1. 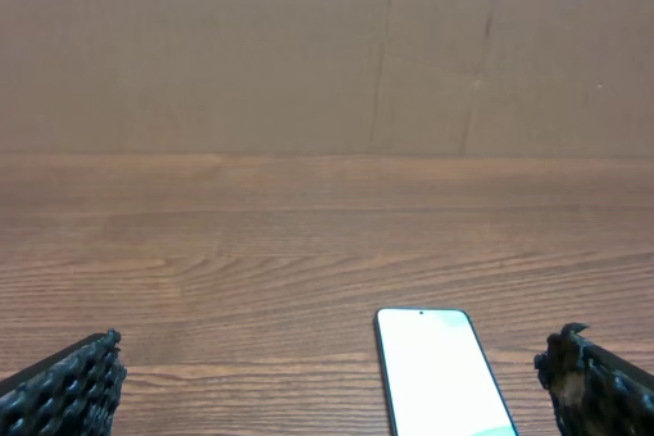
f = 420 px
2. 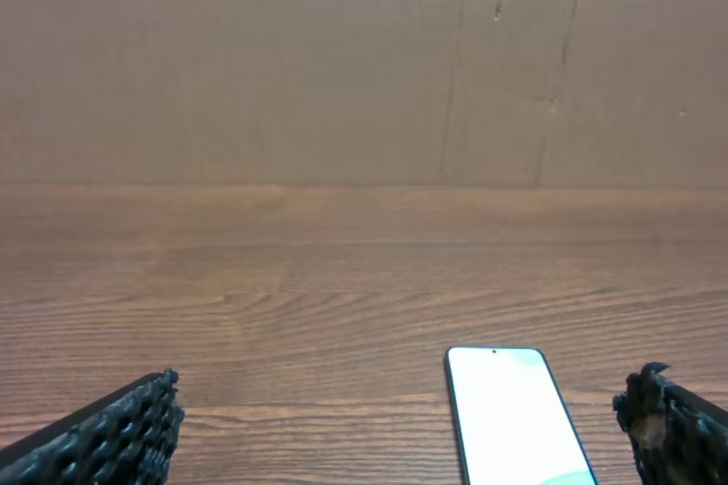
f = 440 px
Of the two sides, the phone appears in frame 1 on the right.
